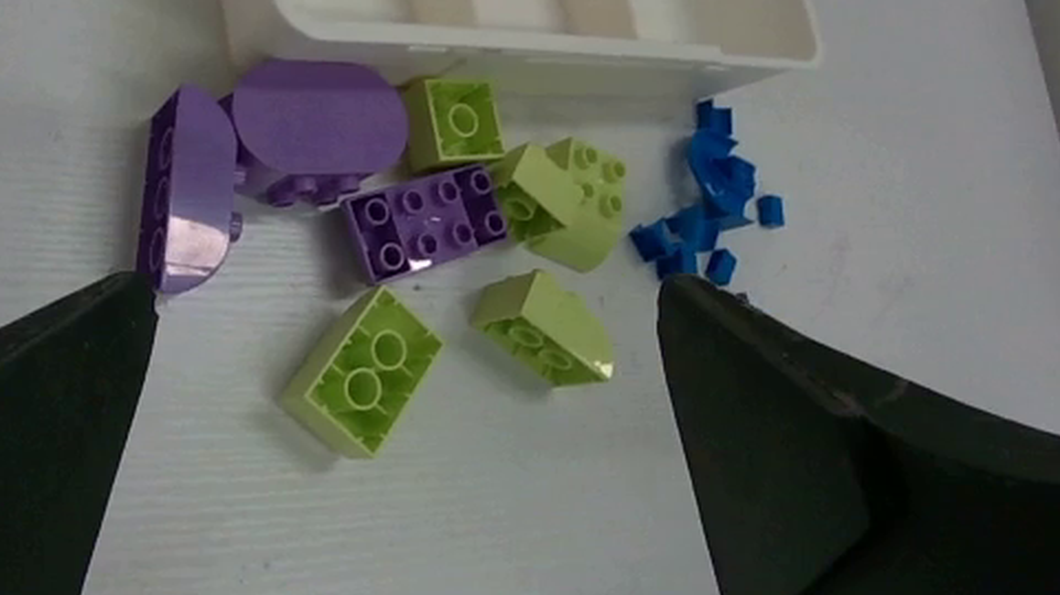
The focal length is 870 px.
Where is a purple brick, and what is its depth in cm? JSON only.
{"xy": [320, 124], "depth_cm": 28.3}
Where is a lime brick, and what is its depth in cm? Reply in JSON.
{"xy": [364, 371], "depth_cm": 27.9}
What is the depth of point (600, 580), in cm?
33.8
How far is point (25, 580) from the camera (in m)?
0.104
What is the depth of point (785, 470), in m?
0.096
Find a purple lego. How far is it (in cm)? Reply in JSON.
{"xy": [417, 223], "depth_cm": 30.9}
